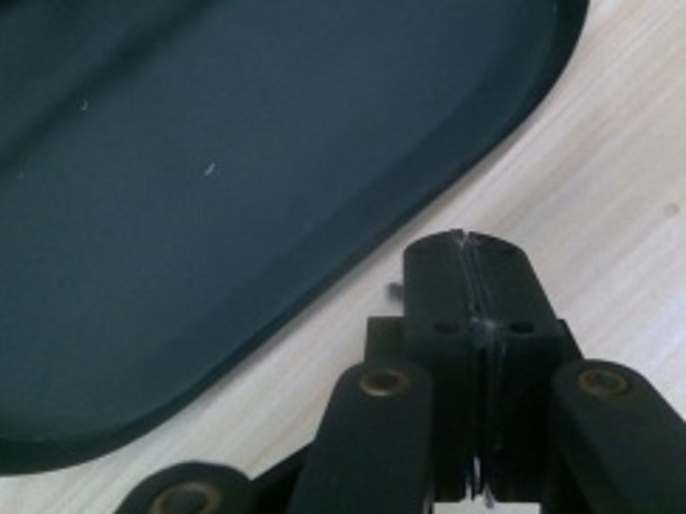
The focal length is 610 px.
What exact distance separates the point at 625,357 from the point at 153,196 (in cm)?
19.2

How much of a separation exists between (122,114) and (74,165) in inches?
0.97

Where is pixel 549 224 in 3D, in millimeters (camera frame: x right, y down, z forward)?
(81, -13, 234)

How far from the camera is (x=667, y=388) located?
9.39 inches

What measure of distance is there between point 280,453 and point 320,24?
161 millimetres

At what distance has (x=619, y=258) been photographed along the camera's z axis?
23.6cm

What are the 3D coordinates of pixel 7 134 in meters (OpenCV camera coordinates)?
(-0.117, -0.043, 0.225)

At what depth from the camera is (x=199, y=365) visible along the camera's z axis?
230 millimetres

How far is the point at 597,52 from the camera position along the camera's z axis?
0.762 feet

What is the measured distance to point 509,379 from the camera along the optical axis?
81 millimetres

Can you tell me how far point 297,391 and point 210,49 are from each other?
129 millimetres

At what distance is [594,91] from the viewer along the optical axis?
0.763 feet

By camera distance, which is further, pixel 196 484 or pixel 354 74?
pixel 354 74

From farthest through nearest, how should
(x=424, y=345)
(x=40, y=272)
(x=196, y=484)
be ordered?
(x=40, y=272) > (x=424, y=345) > (x=196, y=484)

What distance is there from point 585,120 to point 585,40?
31 mm

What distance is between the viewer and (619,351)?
0.778ft

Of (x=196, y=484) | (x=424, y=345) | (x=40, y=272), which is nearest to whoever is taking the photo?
(x=196, y=484)

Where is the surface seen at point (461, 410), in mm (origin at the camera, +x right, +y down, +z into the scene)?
(16, 21, 81)

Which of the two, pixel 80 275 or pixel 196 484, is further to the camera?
pixel 80 275

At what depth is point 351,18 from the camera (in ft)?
0.748

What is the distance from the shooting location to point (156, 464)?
9.11 inches

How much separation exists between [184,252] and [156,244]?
0.034 feet

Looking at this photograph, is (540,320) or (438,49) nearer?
(540,320)
